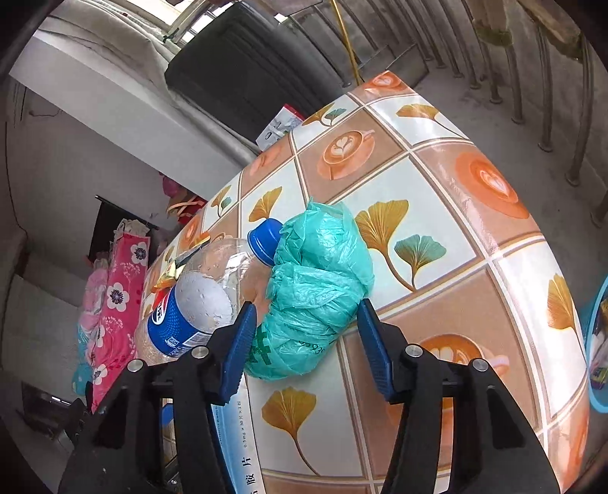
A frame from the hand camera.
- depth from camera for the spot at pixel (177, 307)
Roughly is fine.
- Around 16cm.
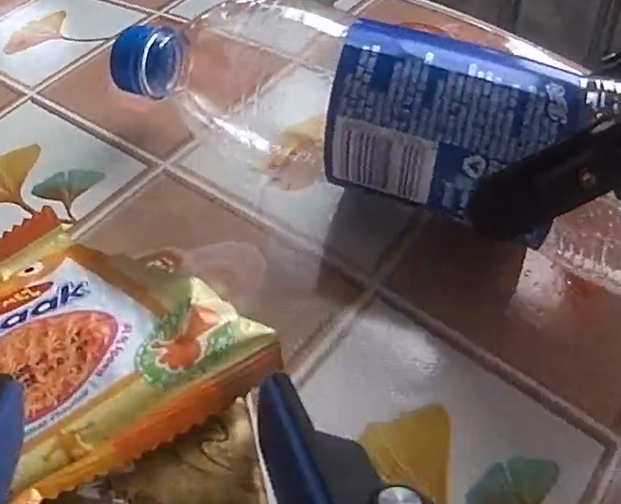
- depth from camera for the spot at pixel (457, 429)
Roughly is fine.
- Around 16cm.
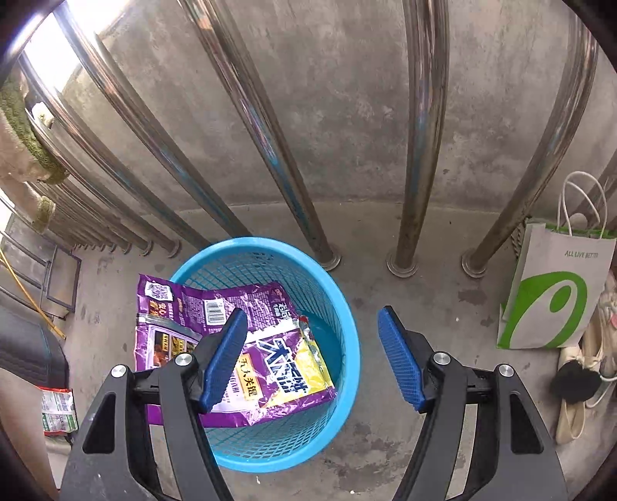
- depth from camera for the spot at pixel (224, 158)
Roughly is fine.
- Around 42cm.
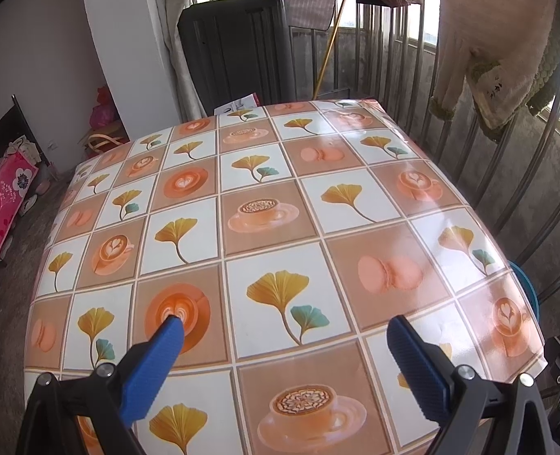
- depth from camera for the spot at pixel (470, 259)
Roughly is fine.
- Around 19cm.
